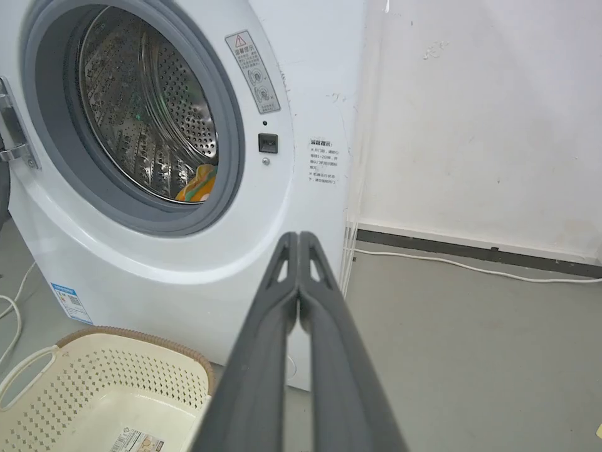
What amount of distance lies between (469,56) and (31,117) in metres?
0.843

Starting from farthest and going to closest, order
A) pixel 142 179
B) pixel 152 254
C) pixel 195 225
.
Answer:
pixel 142 179
pixel 152 254
pixel 195 225

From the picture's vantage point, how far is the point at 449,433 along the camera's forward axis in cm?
54.0

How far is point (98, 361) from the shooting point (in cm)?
54.6

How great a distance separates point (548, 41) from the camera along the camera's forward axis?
628 mm

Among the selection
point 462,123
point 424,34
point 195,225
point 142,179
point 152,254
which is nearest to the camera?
point 195,225

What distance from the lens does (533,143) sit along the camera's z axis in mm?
734

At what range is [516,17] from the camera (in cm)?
62.2

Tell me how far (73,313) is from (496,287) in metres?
1.052

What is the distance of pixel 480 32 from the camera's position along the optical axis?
2.137ft

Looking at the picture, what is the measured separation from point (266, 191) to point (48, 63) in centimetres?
35.5

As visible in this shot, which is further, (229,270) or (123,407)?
(123,407)

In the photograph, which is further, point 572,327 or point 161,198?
point 572,327

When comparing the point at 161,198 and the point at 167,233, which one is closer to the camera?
the point at 167,233

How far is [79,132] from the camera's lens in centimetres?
49.4

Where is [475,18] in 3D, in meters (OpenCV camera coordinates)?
(0.368, -0.440, 0.642)

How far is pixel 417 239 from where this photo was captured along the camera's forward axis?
0.938m

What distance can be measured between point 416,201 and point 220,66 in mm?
706

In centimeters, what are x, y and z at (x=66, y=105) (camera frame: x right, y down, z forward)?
(-37.1, -19.1, 46.0)

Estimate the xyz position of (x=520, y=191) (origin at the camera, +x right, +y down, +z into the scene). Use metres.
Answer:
(0.563, -0.090, 0.797)

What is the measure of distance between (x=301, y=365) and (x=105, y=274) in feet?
1.274

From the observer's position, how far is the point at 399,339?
700 mm

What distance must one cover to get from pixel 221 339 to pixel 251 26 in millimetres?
489
